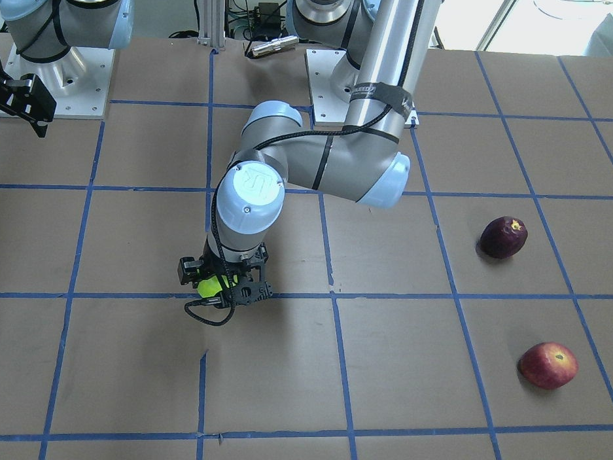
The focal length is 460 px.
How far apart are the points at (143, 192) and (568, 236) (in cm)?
89.6
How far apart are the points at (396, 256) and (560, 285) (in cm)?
32.5
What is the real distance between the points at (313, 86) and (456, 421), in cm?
78.9
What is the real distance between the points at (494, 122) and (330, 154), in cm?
74.5
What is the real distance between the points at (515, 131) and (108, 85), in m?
0.99
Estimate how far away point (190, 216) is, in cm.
94.1
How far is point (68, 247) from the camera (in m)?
0.90
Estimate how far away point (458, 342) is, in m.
0.83
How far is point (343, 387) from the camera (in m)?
0.78
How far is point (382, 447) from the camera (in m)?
0.74
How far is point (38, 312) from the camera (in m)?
0.82
